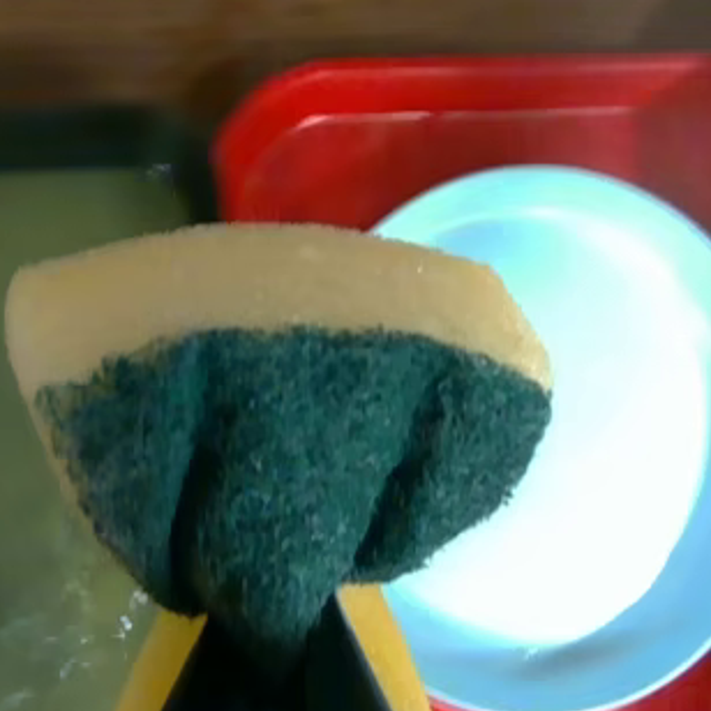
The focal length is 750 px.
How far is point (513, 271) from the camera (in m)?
0.27
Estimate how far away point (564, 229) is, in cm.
27.3
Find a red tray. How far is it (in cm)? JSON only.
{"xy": [356, 130], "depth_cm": 26.7}
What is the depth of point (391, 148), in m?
0.27
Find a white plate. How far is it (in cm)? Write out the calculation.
Location: (575, 599)
Edge pixels: (578, 172), (595, 710)
Size in pixels = sqrt((595 - 578)**2 + (710 - 172)**2) = 538 px
Actual size ~ 18.6 cm
Distance = focal length * actual size / size in pixels = 750 * 18.6 / 538 = 25.9 cm
